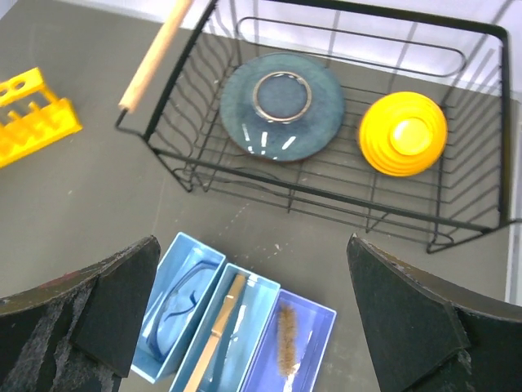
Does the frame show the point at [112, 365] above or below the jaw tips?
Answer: below
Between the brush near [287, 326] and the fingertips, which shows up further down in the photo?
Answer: the brush near [287, 326]
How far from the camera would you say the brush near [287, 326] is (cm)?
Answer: 41.5 cm
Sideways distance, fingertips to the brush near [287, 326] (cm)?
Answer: 3.9 cm right
